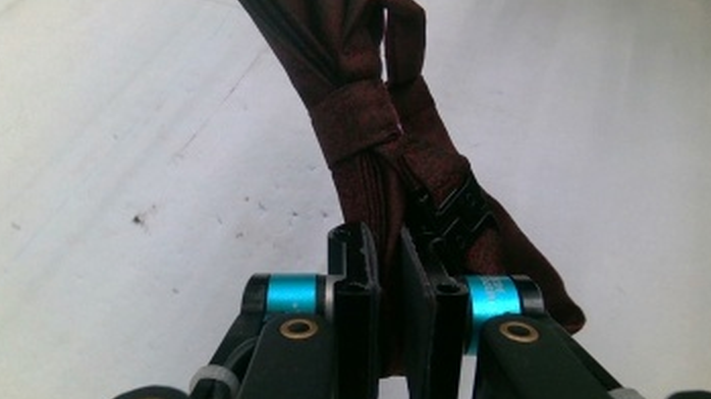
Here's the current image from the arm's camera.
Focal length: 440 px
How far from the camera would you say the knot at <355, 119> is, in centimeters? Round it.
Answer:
approx. 9 centimeters
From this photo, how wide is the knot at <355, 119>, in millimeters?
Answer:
approx. 17 millimeters
